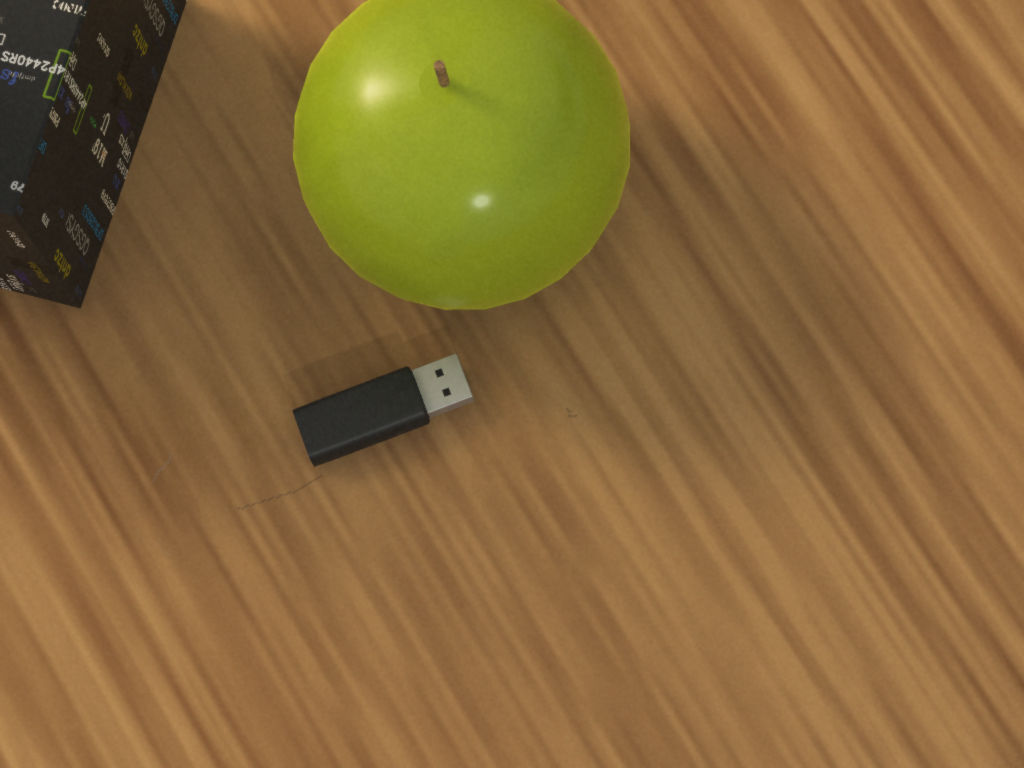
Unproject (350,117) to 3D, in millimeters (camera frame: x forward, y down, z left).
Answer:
(714, -61, 37)

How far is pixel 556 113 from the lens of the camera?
0.71 metres

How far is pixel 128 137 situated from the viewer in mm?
782

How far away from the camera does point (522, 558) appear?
2.463 ft

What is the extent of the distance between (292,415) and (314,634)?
5.6cm

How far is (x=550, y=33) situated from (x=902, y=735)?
18.4 centimetres

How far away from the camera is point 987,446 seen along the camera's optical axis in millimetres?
748

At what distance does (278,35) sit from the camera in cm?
79.7

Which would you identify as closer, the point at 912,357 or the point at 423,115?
the point at 423,115

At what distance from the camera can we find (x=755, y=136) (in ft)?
2.55

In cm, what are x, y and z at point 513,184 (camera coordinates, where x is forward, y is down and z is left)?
(70.8, -4.6, 0.0)

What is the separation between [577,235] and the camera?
72.6 cm

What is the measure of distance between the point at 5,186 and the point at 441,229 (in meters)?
0.10

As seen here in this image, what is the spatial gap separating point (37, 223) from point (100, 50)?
46 millimetres

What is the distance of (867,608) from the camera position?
2.425ft
